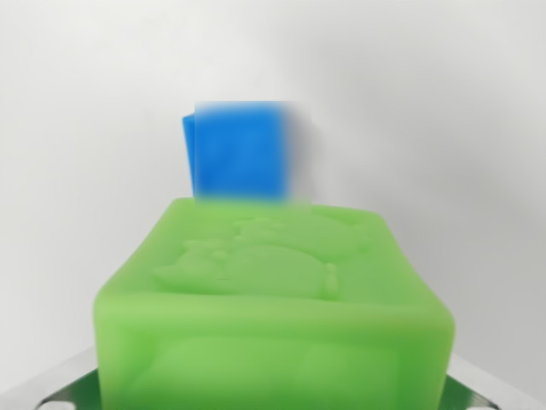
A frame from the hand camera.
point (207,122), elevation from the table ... 0.049 m
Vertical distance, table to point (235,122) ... 0.049 m
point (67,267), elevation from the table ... 0.000 m
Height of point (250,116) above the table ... 0.049 m
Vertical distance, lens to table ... 0.296 m
